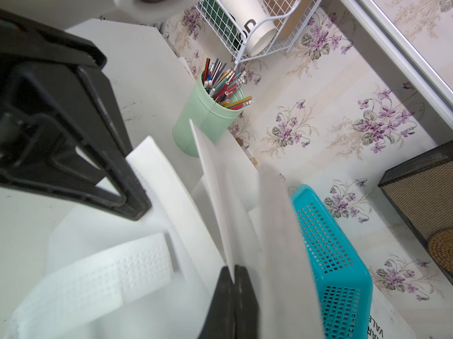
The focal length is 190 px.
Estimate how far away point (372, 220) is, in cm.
47.7
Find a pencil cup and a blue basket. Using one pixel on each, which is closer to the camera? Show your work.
Pencil cup: at (208, 114), depth ≈ 36.1 cm
Blue basket: at (340, 272), depth ≈ 47.2 cm
Depths: 36.1 < 47.2
Closer to the camera: pencil cup
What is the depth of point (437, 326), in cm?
47.0
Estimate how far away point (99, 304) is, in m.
0.094
